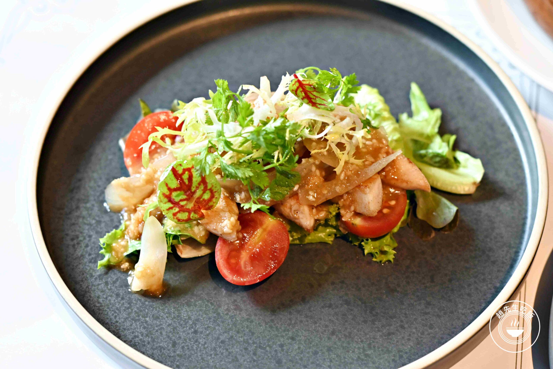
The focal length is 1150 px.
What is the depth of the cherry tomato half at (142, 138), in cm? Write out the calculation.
Endpoints: (178, 117), (128, 170)
Physical span ≈ 3.2 cm
Span in pixels = sqrt((178 - 128)^2 + (170 - 117)^2) = 73 px
Depth = focal length * physical span / span in pixels = 1150 * 3.2 / 73 = 50.4 cm
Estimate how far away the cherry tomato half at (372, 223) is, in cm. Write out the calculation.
Endpoints: (354, 234), (404, 189)
Physical span ≈ 2.8 cm
Span in pixels = sqrt((404 - 354)^2 + (234 - 189)^2) = 67 px
Depth = focal length * physical span / span in pixels = 1150 * 2.8 / 67 = 48.1 cm
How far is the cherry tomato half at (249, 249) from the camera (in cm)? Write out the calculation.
Endpoints: (215, 247), (289, 246)
Physical span ≈ 3.0 cm
Span in pixels = sqrt((289 - 215)^2 + (247 - 246)^2) = 74 px
Depth = focal length * physical span / span in pixels = 1150 * 3.0 / 74 = 46.6 cm
